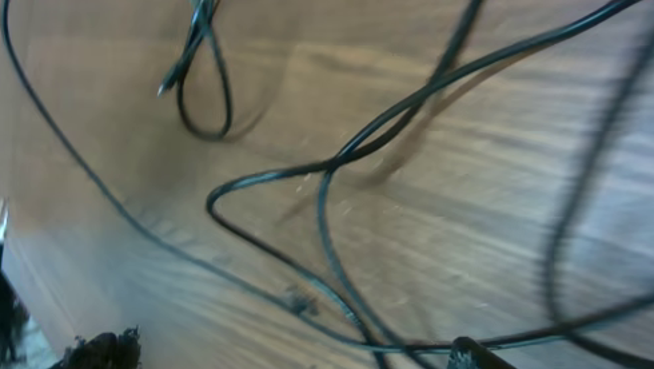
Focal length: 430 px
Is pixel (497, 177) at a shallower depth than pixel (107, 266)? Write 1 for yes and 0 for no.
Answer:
1
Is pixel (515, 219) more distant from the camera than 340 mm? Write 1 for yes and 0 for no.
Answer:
0
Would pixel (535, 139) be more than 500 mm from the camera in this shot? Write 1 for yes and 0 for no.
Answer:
0
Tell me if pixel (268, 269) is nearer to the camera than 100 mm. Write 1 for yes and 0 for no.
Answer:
0
